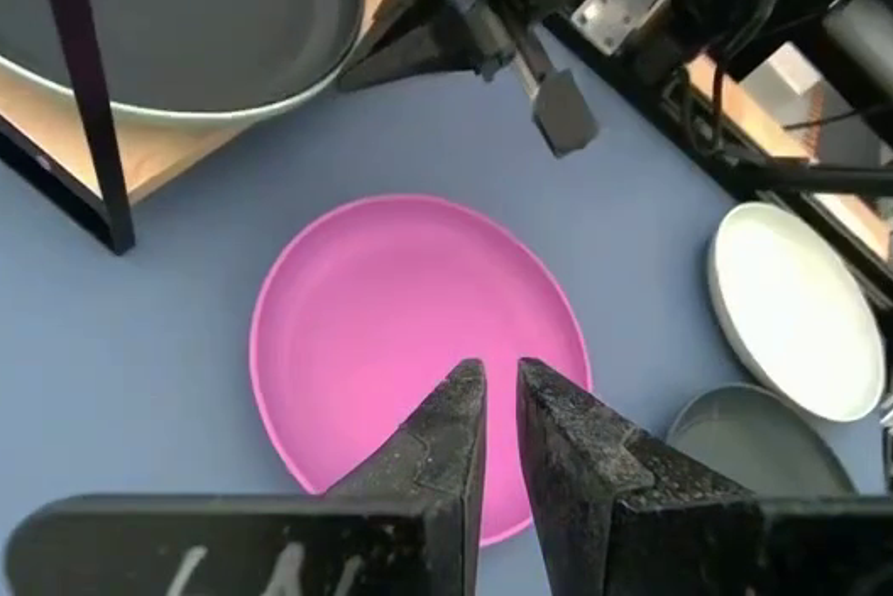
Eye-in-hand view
In the end effector frame, what up/down move lines me up with the black plate at (213, 48) in centimeters? Positive means down. -> -7.8
how far ahead along the gripper direction is the black plate at (213, 48)
Use centimeters. -> 19.1
Check: the black plate at (213, 48) lies to the left of the end effector? Answer yes or no. -> yes
